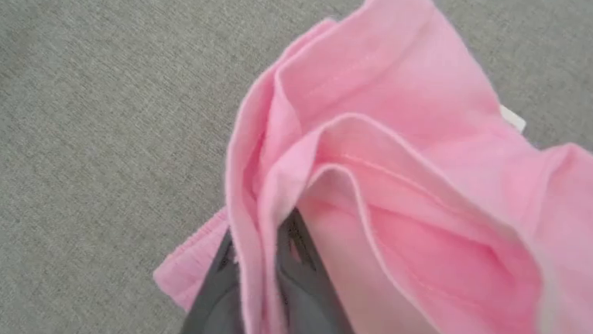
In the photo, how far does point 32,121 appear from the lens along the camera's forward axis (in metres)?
0.163

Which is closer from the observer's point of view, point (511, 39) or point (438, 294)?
point (438, 294)

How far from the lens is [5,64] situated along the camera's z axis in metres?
0.168

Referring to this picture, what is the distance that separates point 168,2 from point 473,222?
0.538 feet

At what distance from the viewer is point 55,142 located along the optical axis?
0.161 m

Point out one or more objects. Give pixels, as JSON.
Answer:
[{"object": "garment", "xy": [393, 118]}]

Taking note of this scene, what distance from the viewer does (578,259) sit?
0.158 metres

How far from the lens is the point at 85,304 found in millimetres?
151

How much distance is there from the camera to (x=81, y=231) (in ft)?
0.510

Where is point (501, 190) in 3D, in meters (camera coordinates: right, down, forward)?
(0.085, 0.010, 0.165)

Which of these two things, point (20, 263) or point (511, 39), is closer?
point (20, 263)

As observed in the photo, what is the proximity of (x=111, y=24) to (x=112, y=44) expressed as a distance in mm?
11

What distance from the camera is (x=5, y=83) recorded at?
167 mm

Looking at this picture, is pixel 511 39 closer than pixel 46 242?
No

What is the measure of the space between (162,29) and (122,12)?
0.86 inches

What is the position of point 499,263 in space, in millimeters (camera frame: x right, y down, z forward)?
(80, 38, 157)

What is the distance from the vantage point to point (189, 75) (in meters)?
0.167

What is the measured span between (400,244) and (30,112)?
17.1 cm
